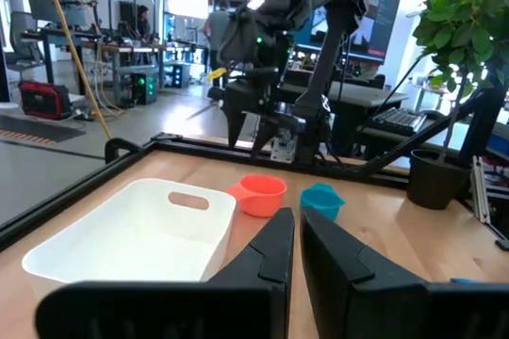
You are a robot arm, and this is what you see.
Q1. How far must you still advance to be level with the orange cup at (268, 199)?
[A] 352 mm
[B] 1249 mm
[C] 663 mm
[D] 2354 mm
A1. A

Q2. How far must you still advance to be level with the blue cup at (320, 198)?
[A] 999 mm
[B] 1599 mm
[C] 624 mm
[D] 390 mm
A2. D

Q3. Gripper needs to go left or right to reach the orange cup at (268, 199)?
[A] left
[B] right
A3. A

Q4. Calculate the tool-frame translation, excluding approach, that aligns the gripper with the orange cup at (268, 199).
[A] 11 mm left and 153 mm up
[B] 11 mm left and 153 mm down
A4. B

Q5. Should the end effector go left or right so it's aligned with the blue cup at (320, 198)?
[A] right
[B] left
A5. A

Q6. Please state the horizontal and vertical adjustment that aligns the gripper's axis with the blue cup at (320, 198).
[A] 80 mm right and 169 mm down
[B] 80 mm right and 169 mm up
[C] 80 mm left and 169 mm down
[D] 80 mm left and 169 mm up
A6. A

